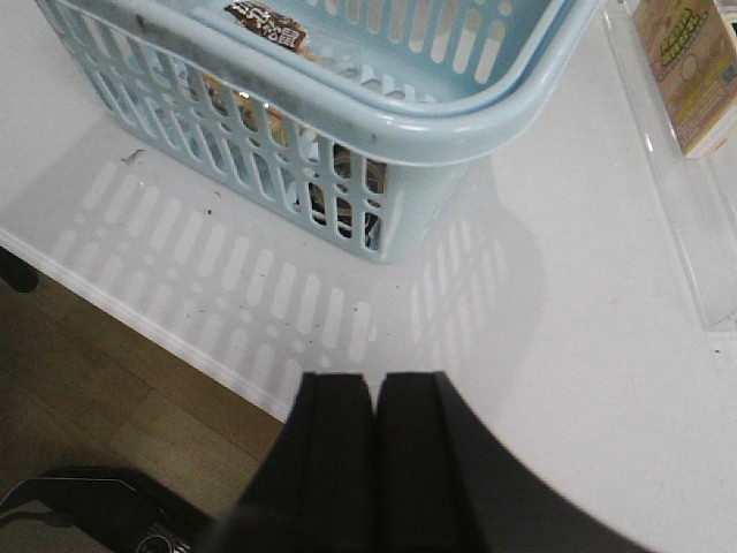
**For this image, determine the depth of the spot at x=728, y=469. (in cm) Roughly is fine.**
35

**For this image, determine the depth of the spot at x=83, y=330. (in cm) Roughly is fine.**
116

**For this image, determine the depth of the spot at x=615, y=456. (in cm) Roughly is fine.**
35

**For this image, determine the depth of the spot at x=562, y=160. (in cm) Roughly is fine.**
44

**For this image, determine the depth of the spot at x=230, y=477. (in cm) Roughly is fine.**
105

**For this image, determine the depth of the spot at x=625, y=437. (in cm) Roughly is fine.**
35

